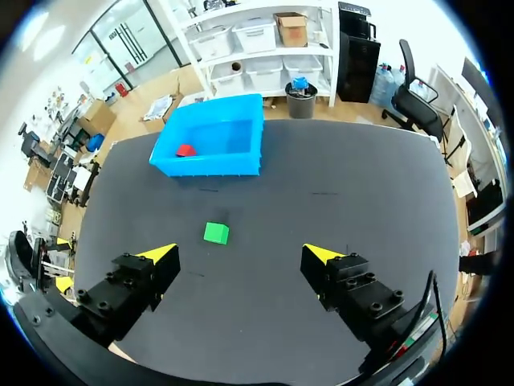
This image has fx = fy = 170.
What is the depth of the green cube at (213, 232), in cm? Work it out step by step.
True span ≈ 3.9 cm
Endpoints: (204, 231), (228, 235)
Span in pixels = √((228 − 204)² + (235 − 231)²) = 24 px
Distance = focal length × true span / span in pixels = 170 × 3.9 / 24 = 27.6 cm
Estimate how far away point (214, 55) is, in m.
0.99
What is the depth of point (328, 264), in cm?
7.4
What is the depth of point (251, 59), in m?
1.16
